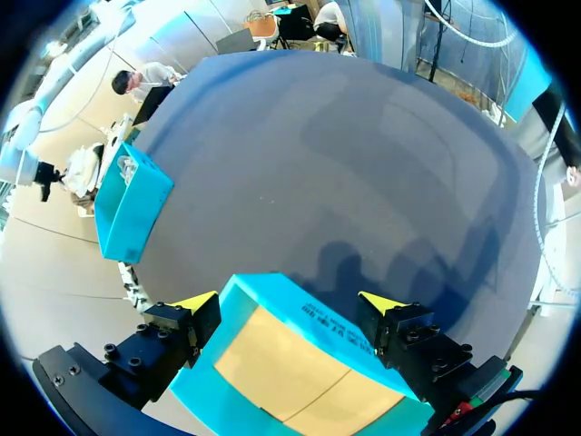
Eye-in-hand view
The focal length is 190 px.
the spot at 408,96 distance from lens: 13.2 inches.
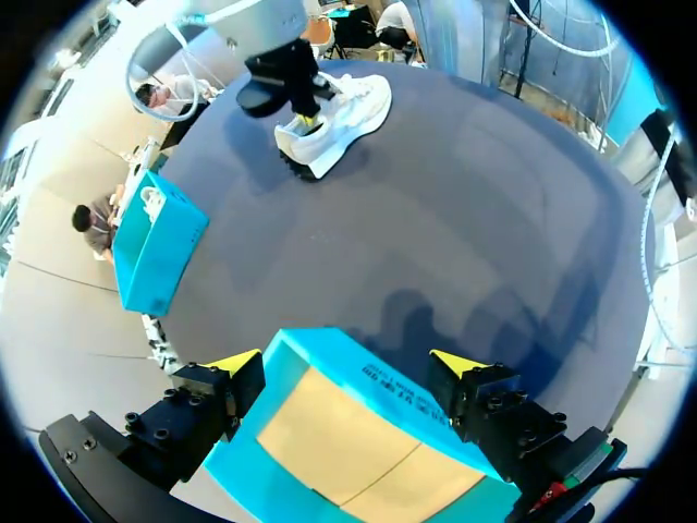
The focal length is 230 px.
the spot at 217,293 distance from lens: 16.9 inches.
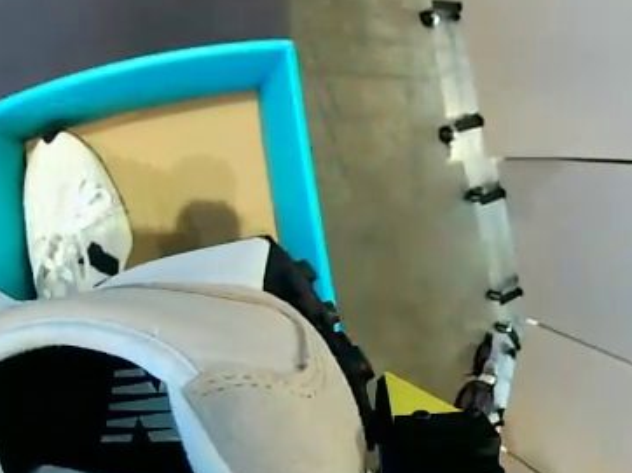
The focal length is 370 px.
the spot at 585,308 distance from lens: 45.7 inches.
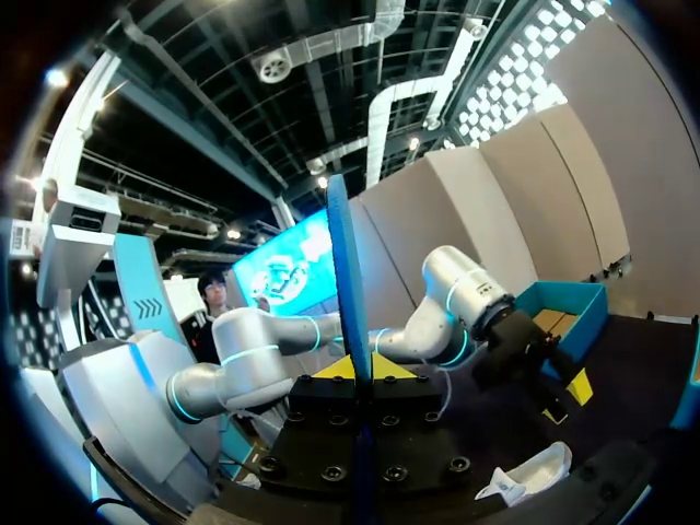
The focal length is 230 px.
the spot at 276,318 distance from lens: 17.4 inches.
